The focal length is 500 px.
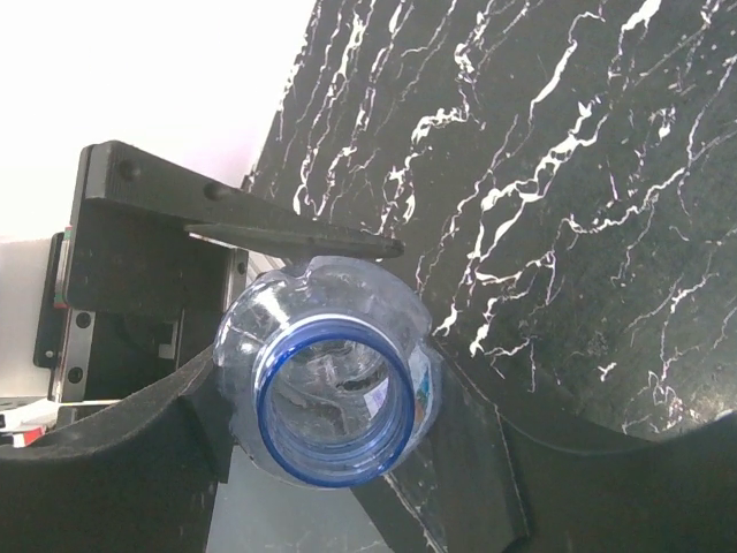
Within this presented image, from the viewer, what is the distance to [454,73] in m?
0.46

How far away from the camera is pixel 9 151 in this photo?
555mm

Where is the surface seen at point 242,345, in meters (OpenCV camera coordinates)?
(-0.031, 0.017, 0.121)

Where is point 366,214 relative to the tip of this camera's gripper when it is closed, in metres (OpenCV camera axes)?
(0.008, -0.086, 0.382)

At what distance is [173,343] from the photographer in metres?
0.20

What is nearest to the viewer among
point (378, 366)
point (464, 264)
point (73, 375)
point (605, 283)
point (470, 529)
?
point (470, 529)

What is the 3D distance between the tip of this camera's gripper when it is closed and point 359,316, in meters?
0.03

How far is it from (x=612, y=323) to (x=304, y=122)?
1.381 feet

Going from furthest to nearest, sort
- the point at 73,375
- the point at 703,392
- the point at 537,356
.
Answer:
the point at 537,356
the point at 703,392
the point at 73,375

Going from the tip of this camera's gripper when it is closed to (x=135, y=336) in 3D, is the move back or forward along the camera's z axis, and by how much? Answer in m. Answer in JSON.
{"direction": "forward", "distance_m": 0.044}

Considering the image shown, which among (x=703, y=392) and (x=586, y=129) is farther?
(x=586, y=129)

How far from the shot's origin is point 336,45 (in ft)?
1.88

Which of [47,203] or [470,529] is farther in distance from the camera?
[47,203]

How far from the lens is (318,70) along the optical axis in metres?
0.59

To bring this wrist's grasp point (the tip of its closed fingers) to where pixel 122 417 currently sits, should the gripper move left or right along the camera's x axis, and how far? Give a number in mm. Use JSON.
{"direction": "left", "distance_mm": 32}

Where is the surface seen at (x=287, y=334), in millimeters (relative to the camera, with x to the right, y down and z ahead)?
(-19, 13, 113)

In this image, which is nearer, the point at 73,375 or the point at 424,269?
the point at 73,375

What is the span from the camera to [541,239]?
0.39m

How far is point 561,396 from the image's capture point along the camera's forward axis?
0.38 metres

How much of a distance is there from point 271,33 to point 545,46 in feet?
1.30

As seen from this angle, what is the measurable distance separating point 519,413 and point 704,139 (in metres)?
0.32

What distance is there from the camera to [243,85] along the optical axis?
673 mm

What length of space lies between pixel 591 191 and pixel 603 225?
2.6 cm

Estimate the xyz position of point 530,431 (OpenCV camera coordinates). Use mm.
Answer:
(24, 23, 76)

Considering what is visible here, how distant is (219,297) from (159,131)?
513mm

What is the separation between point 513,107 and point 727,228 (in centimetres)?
17.9

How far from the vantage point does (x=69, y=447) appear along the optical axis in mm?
65
